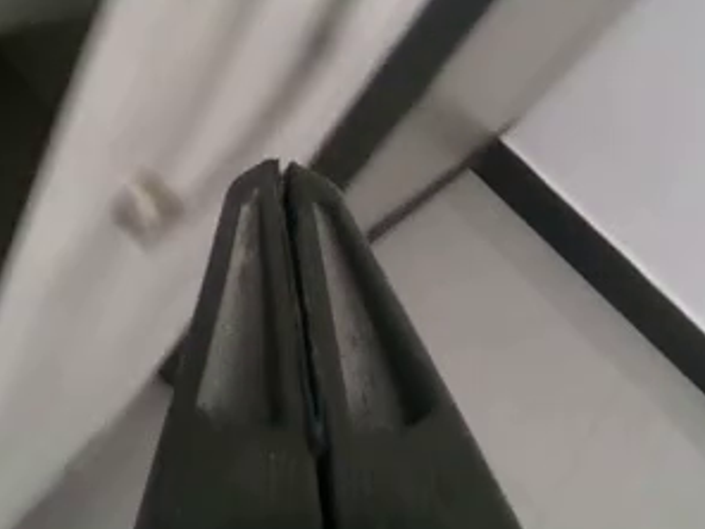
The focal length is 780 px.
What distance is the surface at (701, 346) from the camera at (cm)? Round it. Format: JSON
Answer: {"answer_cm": 118}
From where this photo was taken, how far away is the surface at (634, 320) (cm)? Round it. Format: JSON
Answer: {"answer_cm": 121}
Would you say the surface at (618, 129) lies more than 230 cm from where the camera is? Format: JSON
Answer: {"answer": false}
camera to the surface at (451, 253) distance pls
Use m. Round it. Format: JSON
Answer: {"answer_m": 1.13}
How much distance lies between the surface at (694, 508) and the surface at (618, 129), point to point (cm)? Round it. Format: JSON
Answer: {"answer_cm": 51}
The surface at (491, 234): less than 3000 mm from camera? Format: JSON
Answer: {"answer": true}
